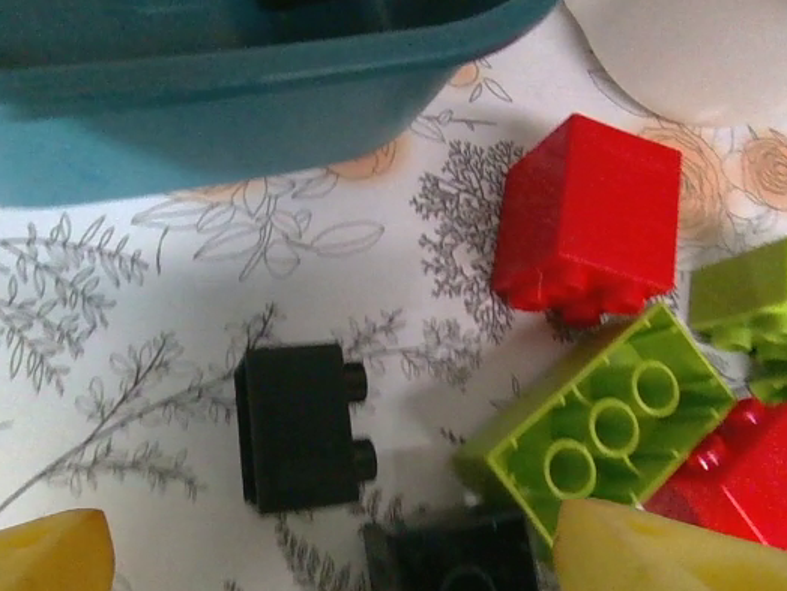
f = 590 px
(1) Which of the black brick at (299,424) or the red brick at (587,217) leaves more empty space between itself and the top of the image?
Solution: The black brick
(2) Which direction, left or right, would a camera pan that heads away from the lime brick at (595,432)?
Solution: Left
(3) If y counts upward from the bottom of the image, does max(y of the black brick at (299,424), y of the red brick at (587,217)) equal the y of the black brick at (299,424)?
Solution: No
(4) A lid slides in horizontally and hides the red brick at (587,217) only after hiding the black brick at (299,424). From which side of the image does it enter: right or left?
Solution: Left
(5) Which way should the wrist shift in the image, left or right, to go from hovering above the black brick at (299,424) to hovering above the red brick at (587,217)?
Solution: Right
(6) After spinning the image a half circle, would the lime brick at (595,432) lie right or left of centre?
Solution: Left
